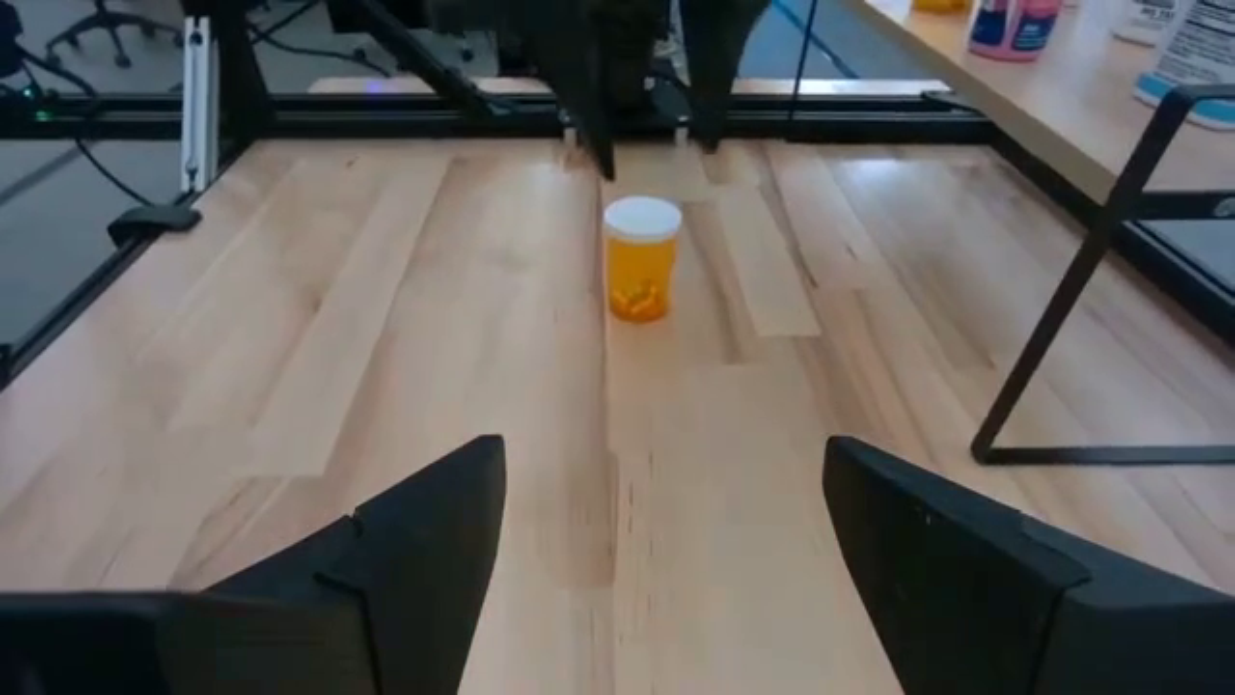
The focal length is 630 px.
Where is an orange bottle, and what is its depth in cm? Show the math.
Pixel: (643, 259)
Edge pixels: (642, 195), (642, 323)
Size in pixels = 323 − 195 = 128 px
Actual size ≈ 7.7 cm
Distance from the camera = focal length × actual size / size in pixels = 630 × 7.7 / 128 = 37.9 cm
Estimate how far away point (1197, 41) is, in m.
0.26
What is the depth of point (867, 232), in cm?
48.4
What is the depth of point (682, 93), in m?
0.61
